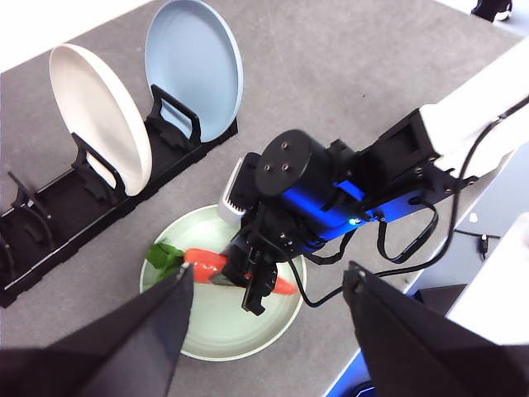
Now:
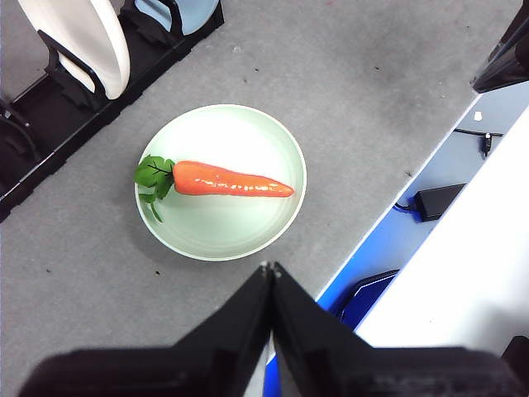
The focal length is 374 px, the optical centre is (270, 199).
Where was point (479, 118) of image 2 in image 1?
[475, 220]
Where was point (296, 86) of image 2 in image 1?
hidden
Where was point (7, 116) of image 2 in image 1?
[29, 205]
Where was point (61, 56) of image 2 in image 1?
[89, 155]
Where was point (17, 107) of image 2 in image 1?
[40, 198]
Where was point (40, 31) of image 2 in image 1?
[73, 134]
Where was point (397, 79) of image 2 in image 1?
hidden
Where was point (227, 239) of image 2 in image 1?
[226, 338]
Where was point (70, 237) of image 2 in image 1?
[71, 328]
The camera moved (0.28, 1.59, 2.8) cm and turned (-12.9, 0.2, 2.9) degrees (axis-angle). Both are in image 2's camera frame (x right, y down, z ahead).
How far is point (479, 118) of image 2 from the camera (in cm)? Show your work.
In image 1: (475, 220)
Lens distortion: small
Corrected for the turn = (475, 220) rotated by (12.9, -0.2, -2.9) degrees = (475, 125)
Parallax in y = 125 - 118 = 7 px, too small to triangulate
Depth ≈ 137.1 cm
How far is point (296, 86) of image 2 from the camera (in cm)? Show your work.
In image 1: hidden, so can't triangulate
Depth ≈ 51.9 cm
